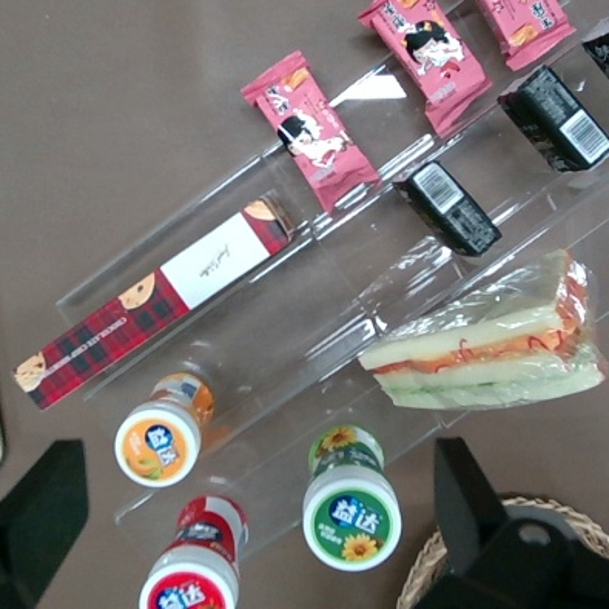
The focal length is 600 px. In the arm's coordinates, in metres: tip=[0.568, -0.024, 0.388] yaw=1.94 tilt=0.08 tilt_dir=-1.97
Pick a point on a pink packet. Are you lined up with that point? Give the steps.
Pink packet: at (517, 0)
Where the gripper would land: (319, 266)
Gap right in the picture: about 0.161 m
Gap up in the picture: about 0.213 m
Picture right, in the arm's axes = (cos(yaw), sin(yaw)) = (cos(1.94), sin(1.94)) = (-0.361, 0.933)
Picture up, in the arm's axes = (-sin(yaw), cos(yaw)) = (-0.933, -0.361)
Move = gap right * picture right + gap up * picture up = 0.161 * (-0.361, 0.933) + 0.213 * (-0.933, -0.361) = (-0.257, 0.073) m
Target = tip + move = (0.568, -0.024) + (-0.257, 0.073) = (0.311, 0.049) m
Length of the move = sqrt((-0.257)^2 + 0.073^2) = 0.267 m
Lined up (within 0.02 m)? 0.267 >= 0.02, so no
